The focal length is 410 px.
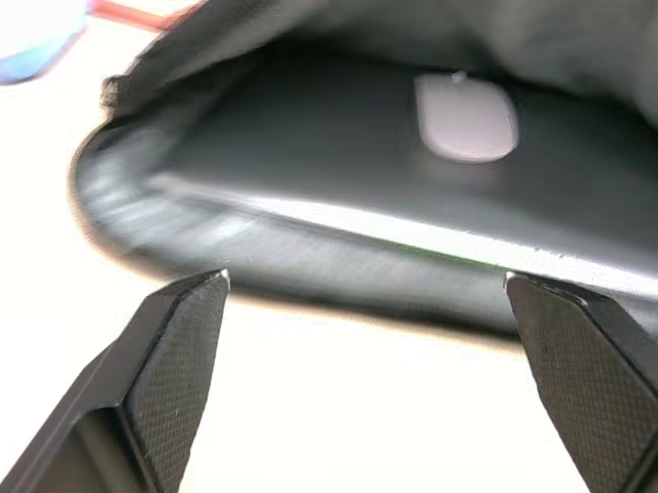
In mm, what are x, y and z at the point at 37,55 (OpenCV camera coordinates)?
(-246, -160, 336)

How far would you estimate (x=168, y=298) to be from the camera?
0.252 feet

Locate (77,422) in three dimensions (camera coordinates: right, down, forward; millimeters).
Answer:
(-34, 24, 54)

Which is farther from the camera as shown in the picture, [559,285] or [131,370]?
[559,285]

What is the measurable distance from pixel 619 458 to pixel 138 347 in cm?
7.8

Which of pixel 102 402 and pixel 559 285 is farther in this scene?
pixel 559 285

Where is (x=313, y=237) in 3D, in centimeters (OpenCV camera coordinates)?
(-0.8, -0.4, 19.5)

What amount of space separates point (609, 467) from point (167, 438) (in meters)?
0.072

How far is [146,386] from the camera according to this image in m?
0.060

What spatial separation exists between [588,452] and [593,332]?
0.069ft

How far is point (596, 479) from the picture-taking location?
0.067 metres

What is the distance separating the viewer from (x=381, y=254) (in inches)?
7.52

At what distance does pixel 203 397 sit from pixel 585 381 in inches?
2.85

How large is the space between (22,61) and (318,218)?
307 millimetres

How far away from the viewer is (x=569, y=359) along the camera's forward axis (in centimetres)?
7.6

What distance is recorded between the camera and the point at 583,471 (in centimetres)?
7.1

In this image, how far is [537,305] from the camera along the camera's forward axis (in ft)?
0.291

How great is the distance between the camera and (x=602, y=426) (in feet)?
0.215

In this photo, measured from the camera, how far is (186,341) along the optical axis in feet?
0.245
